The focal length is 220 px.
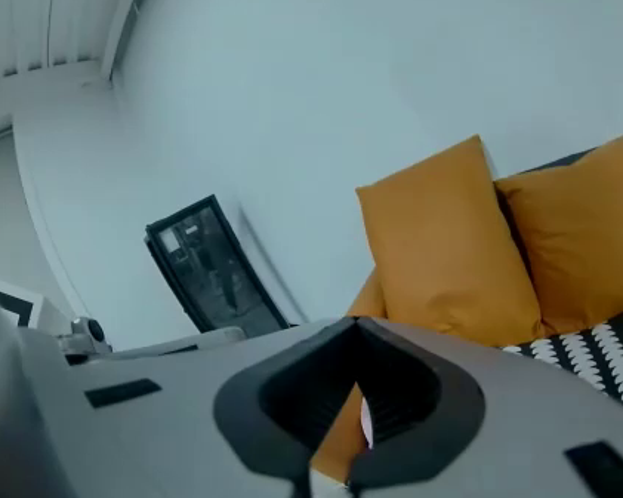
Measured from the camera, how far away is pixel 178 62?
917 mm

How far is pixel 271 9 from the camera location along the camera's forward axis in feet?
1.719

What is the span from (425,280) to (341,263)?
1.619 ft

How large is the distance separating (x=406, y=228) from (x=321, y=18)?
674 millimetres

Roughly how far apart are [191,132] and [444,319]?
1377mm

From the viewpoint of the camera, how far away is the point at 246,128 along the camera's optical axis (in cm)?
83.8

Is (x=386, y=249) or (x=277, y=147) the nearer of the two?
(x=386, y=249)

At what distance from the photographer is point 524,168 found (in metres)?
0.373

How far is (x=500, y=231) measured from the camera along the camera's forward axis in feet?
1.114

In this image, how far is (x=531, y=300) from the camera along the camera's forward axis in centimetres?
31.0

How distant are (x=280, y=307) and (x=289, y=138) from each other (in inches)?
38.32

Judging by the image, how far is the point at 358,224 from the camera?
30.02 inches

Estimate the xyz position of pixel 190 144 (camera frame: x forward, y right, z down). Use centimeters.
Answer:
(113.5, -70.1, -54.4)

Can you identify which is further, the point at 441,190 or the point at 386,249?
the point at 386,249

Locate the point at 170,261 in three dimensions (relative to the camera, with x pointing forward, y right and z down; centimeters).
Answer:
(104.2, -67.0, 7.7)

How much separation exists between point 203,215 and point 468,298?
1073 mm

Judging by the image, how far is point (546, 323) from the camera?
0.294 m

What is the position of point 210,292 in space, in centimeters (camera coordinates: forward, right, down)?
(109.8, -48.7, 21.7)

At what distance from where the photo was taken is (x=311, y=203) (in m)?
0.837

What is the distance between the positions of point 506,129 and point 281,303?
1313 millimetres
